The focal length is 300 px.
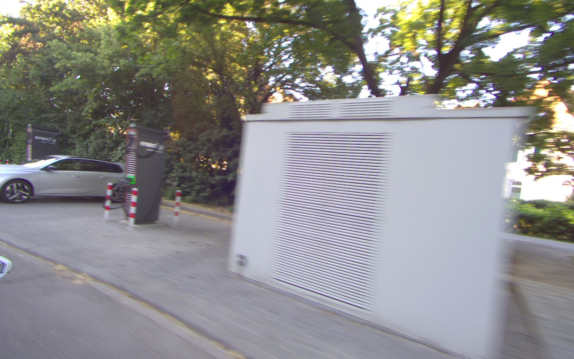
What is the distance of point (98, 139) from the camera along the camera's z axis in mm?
15766

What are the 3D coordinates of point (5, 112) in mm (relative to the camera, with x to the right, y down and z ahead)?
(-20727, -5292, 21653)

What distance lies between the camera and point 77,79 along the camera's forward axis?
1175 cm

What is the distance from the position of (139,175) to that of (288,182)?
15.7 ft

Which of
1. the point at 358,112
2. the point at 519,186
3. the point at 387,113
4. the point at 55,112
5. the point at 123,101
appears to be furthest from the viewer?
the point at 55,112

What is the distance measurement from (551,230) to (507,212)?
56.4 ft

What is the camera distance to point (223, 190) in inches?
510

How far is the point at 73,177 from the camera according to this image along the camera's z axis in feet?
30.7

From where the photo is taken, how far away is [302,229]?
3.83 metres

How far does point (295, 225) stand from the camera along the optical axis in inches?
153

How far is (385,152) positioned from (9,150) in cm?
2869

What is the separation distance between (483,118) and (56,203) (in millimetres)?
11417

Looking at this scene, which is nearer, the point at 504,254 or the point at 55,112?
the point at 504,254

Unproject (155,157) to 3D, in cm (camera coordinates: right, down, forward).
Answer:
(-336, -74, 747)

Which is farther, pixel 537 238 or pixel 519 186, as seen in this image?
pixel 537 238

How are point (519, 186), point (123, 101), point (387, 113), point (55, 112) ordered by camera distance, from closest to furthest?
point (519, 186) < point (387, 113) < point (123, 101) < point (55, 112)

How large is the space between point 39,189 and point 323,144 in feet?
30.2

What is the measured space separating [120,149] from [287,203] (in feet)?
45.0

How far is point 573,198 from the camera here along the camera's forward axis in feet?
65.5

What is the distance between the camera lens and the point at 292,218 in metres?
3.92

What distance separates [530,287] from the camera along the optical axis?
17.7 ft

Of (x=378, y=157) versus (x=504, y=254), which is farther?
(x=378, y=157)

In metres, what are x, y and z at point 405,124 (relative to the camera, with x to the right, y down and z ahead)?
(1.28, -0.66, 3.23)
